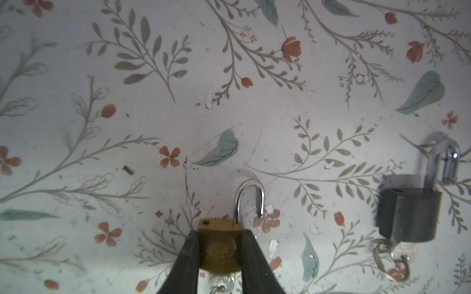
Q: Looking at a see-through print of this image from behind, is the brass lock near (220, 250) to the right or left of the black lock near (410, 216)?
A: right
Q: Suppose the picture were reflected as in a mirror. Where would the black lock near (410, 216) sit relative to the gripper, right or left?
A: left
Q: Were the ringed key near (402, 251) and the brass lock near (220, 250) swapped, would the camera then see the brass lock near (220, 250) to the left or right of the ringed key near (402, 251)?
A: right
